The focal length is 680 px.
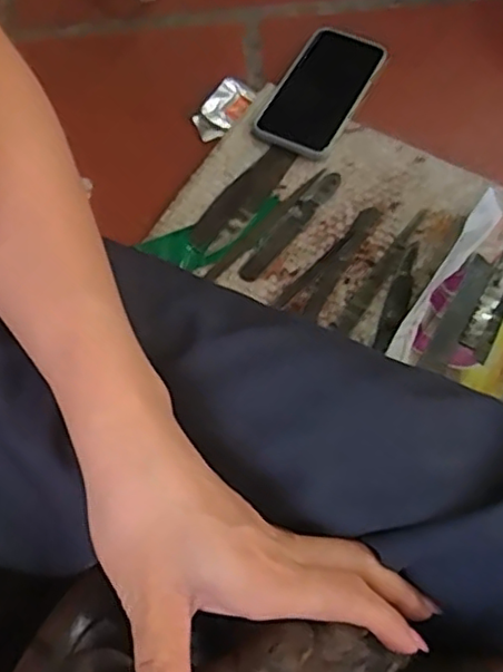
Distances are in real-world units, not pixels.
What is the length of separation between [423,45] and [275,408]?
1.851ft

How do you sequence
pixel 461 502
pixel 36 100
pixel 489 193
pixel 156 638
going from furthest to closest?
pixel 489 193 → pixel 36 100 → pixel 461 502 → pixel 156 638

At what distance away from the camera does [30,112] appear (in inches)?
12.42

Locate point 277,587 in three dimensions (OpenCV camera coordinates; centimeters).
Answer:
(1.0, 9.5, 25.5)

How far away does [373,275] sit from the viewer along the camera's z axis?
0.585 m

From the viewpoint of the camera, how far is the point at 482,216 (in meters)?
0.576

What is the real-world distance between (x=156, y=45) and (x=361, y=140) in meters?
0.255

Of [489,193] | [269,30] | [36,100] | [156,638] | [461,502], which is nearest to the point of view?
[156,638]

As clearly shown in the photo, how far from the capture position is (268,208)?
61.5 centimetres

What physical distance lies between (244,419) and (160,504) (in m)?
0.055

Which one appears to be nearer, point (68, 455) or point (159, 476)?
point (159, 476)

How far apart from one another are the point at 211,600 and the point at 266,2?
26.17 inches

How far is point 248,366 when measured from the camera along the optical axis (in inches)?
11.87

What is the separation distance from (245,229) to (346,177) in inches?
4.26

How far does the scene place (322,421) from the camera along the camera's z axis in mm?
290

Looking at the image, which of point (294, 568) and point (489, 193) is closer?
point (294, 568)

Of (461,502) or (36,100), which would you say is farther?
(36,100)

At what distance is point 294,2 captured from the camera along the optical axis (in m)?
0.731

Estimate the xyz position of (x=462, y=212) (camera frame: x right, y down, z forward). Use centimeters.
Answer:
(18.6, -10.9, 60.3)

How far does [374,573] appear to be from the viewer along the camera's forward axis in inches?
11.07

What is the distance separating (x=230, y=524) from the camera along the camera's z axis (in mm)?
260

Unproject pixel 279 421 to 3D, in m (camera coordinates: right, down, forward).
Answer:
(0.012, 0.037, 0.290)

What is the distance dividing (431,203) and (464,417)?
14.16 inches
